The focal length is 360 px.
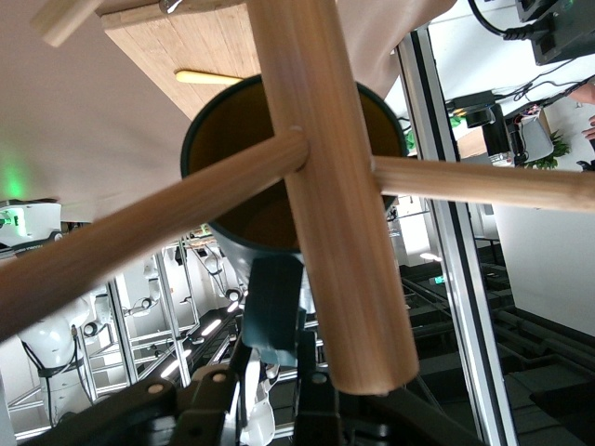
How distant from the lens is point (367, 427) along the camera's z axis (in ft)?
0.347

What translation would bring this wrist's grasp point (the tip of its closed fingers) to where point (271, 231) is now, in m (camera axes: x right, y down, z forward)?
(-0.004, -0.060, 0.021)

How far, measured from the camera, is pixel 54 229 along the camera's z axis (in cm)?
105.0

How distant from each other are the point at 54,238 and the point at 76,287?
3.911 ft

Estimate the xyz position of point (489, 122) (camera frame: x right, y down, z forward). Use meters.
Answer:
(0.587, -0.325, 1.111)

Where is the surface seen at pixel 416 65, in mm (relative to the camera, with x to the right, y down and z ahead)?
(166, -231, 513)

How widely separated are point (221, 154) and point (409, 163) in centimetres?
7.8

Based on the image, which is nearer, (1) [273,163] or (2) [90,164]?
(1) [273,163]

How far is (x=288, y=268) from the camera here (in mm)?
112

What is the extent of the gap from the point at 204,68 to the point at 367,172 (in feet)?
1.466

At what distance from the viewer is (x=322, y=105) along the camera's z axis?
0.089 metres

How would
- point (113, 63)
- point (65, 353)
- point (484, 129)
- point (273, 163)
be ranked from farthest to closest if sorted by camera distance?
point (484, 129) → point (65, 353) → point (113, 63) → point (273, 163)

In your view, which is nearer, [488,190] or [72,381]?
[488,190]

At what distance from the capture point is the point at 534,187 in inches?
3.59

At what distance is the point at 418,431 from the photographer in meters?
0.092

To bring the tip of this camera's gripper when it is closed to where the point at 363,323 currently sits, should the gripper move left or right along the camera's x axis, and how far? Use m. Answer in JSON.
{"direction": "right", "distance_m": 0.026}

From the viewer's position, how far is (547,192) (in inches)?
3.59

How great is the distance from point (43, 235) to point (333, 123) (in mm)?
1187

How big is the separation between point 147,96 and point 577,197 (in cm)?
56.7

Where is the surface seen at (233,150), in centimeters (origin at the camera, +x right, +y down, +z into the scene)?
(-2.7, -3.1, 14.7)

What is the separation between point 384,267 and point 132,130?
2.234ft

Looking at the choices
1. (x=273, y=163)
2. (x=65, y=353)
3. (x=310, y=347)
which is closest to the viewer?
(x=273, y=163)

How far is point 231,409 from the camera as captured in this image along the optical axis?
0.334ft

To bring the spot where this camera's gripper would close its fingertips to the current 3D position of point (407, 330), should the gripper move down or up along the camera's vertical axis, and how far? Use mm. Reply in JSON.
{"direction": "up", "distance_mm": 36}

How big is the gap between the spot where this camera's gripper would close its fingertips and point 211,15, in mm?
351

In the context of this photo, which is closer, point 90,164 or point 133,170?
point 90,164

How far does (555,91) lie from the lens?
3.691ft
